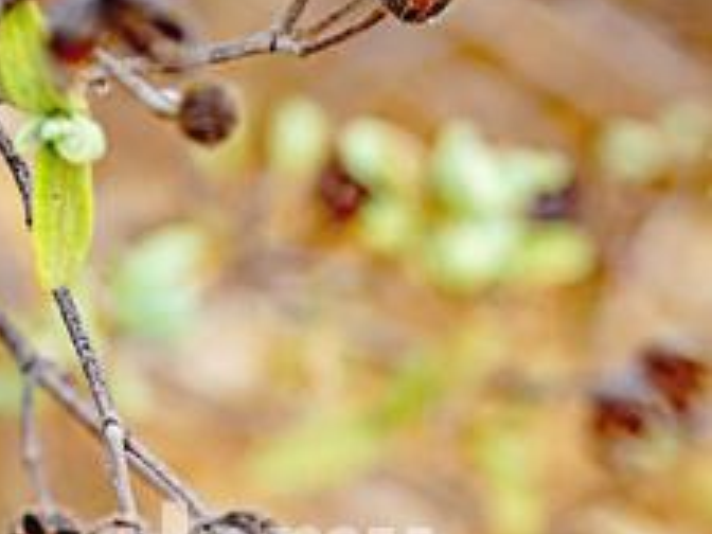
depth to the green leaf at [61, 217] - 9.9 in
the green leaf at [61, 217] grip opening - 0.2 in
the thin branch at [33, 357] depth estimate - 12.2 in
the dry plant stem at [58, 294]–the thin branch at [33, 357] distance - 2.3 in
